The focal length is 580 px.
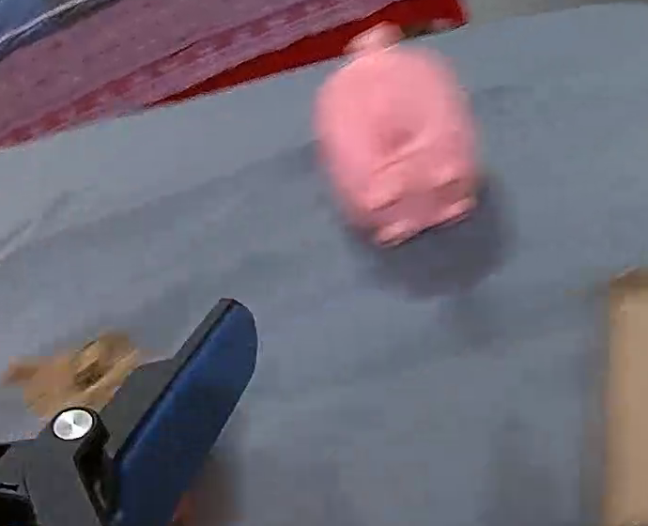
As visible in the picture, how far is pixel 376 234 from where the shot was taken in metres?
0.285

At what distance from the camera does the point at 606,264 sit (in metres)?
0.242

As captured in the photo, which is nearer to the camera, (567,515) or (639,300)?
(567,515)

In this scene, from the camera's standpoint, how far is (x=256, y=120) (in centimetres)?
38.4

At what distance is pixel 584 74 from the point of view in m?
0.342

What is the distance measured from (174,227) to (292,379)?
5.05 inches

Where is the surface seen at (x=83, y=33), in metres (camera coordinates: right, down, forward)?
(-0.468, -0.383, 0.952)

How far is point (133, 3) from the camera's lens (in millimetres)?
959

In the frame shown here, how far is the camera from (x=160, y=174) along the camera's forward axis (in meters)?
0.367

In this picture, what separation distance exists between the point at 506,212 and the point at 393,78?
9.4cm

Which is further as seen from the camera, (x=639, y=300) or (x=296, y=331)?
(x=296, y=331)

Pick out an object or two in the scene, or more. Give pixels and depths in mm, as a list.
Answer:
- pink piggy bank (401,153): 248 mm
- grey desk (396,438): 217 mm

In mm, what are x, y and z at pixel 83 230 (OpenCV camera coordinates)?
(-154, -13, 347)

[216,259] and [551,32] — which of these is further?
[551,32]

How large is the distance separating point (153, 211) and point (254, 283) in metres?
0.095

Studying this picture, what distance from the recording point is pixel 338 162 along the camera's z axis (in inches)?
10.67

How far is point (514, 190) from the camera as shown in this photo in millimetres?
290

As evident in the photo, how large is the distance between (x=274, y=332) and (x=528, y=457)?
12.4cm
